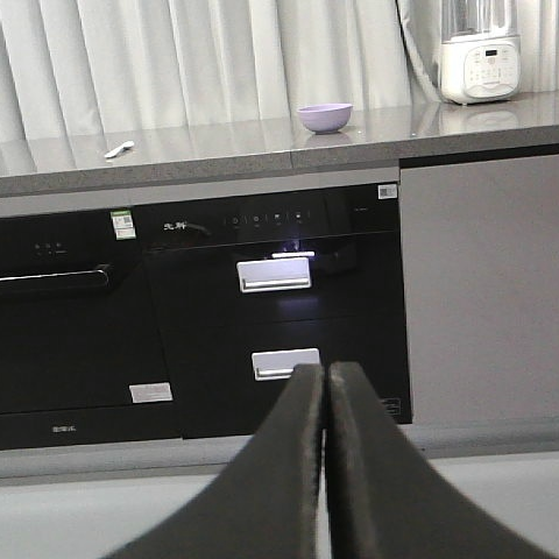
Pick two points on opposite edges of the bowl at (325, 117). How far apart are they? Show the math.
Actual span: about 11.3 cm
Edges: (300, 120), (349, 116)
Span in pixels = sqrt((349 - 300)^2 + (120 - 116)^2) = 49 px
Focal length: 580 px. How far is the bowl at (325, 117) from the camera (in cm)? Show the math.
Distance = focal length * actual span / span in pixels = 580 * 11.3 / 49 = 133.8 cm
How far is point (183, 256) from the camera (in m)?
1.31
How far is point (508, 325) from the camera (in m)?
1.34
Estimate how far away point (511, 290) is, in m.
1.31
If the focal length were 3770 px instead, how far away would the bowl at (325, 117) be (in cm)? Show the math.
Distance = focal length * actual span / span in pixels = 3770 * 11.3 / 49 = 869.4 cm
